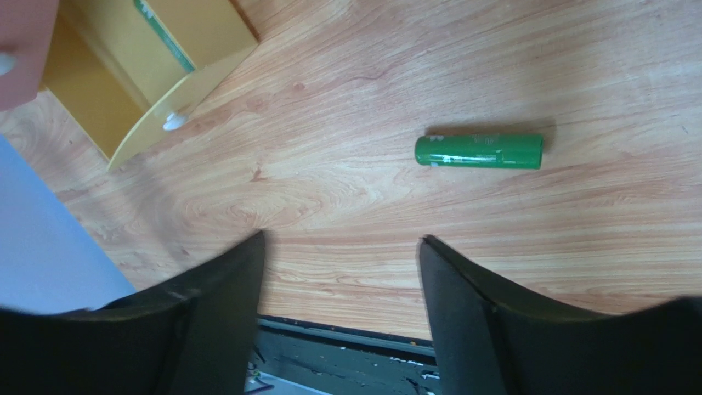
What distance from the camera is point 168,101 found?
225 millimetres

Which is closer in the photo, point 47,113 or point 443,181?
point 443,181

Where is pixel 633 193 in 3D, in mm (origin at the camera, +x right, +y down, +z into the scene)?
(149, -1, 182)

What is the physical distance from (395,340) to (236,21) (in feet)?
1.075

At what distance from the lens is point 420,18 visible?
186mm

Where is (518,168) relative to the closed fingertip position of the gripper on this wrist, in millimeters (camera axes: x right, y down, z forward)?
(94, -32, 40)

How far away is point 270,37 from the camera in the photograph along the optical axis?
238 mm

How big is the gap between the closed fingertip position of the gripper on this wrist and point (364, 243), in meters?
0.161

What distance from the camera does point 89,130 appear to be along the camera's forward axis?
0.311 meters

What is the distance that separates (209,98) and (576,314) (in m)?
0.306

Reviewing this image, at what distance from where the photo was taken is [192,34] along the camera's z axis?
0.660ft

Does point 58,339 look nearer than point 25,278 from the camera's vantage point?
Yes

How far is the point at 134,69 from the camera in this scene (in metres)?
0.326

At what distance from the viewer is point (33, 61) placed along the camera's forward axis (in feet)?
0.803

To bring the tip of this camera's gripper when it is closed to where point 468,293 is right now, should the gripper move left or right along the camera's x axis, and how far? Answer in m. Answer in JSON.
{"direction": "right", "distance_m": 0.030}

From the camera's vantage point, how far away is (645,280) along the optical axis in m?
0.204

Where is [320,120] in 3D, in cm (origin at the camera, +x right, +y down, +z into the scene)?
(-1.9, -5.5, 25.7)

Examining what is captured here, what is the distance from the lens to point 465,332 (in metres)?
0.088

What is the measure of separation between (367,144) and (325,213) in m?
0.089

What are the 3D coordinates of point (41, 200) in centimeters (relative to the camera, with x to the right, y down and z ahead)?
(-59.8, 0.8, 68.6)

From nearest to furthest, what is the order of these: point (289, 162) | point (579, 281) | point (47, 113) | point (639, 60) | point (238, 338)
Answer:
point (238, 338)
point (639, 60)
point (579, 281)
point (289, 162)
point (47, 113)

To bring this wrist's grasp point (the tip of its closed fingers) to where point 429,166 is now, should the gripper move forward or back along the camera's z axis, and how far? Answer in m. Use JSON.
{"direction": "forward", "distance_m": 0.084}

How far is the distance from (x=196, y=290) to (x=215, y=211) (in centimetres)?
34.4

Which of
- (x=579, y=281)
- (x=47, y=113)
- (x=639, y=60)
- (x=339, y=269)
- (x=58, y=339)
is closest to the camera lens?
(x=58, y=339)

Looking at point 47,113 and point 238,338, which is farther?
point 47,113

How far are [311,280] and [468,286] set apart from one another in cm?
31.6

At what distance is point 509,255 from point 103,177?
548mm
